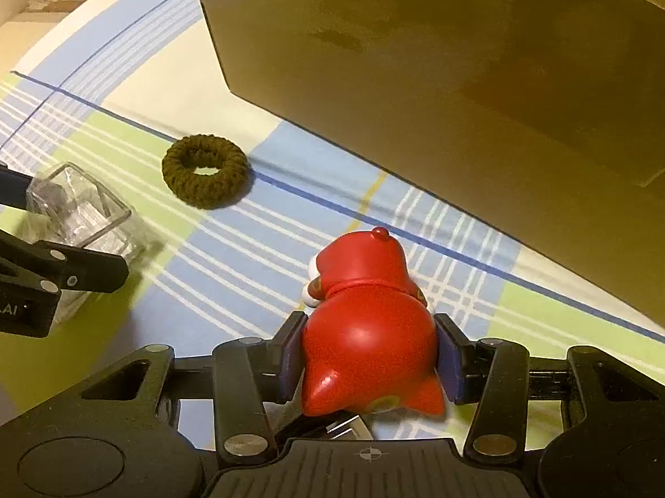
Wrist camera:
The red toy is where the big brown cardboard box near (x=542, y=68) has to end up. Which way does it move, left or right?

left

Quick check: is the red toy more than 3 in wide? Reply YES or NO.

NO.

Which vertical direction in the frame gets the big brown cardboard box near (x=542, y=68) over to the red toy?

down

